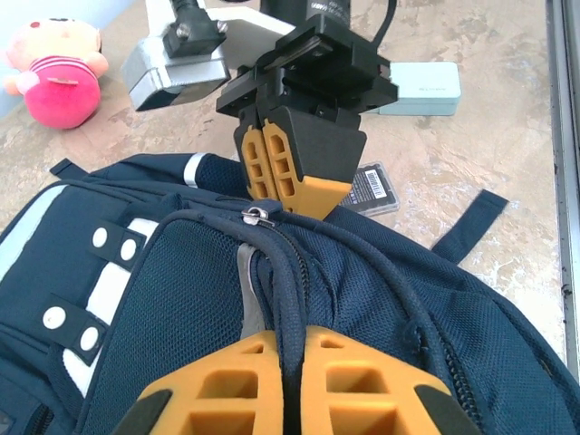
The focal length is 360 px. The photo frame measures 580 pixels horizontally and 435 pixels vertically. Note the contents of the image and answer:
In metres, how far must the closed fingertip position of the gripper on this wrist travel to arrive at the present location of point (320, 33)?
0.12

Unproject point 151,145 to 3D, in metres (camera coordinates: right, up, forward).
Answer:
(-0.165, 0.088, 0.433)

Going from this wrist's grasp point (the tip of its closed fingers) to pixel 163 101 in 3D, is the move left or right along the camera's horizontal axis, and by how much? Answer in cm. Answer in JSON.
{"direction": "left", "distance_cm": 5.7}

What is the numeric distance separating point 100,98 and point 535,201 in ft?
1.70

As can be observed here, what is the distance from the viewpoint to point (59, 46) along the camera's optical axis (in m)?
0.46

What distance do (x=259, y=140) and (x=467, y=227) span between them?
0.720 ft

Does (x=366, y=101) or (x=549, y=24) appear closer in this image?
(x=366, y=101)

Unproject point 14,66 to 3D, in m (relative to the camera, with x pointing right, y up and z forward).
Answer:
(-0.368, 0.203, 0.474)

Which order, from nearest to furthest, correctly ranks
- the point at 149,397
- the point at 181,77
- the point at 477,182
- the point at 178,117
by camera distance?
1. the point at 149,397
2. the point at 181,77
3. the point at 477,182
4. the point at 178,117

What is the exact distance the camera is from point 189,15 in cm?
13.9

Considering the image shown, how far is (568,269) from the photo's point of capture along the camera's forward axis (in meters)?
0.28

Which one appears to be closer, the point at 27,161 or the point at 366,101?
the point at 366,101

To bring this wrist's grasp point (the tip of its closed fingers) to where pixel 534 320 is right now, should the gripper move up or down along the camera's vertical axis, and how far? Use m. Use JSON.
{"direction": "down", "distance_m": 0.041}

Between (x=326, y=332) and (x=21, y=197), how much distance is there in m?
0.46

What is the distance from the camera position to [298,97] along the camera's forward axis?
0.566 ft

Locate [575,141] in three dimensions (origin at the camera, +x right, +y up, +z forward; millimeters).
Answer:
(283, 74, 345)

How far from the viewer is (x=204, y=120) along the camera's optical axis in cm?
44.6

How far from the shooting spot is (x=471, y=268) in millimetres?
287

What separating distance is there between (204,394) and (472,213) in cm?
31.0

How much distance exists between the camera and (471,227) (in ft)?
1.01

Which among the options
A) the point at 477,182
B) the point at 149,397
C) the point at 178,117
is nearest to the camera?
the point at 149,397

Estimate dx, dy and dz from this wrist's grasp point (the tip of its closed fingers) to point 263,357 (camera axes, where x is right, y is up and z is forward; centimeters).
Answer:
(-0.7, 0.5, -1.8)

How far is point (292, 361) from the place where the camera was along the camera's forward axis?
7.3 centimetres

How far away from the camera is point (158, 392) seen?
62 mm

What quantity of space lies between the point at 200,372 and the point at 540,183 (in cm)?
36.1

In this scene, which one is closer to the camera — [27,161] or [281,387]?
[281,387]

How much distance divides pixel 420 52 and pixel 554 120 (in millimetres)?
182
